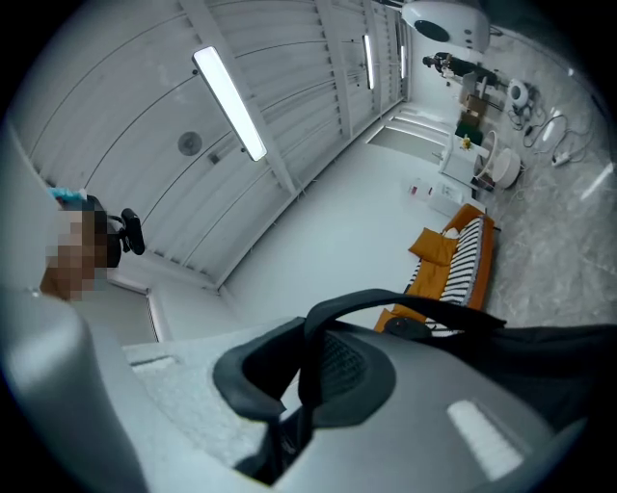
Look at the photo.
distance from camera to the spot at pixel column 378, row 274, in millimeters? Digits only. 1668
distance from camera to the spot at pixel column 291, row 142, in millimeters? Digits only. 2003
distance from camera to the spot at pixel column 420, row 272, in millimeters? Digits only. 1386
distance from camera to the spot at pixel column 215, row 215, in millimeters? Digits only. 1702
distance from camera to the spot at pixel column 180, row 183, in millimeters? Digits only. 1182
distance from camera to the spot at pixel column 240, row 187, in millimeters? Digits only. 1789
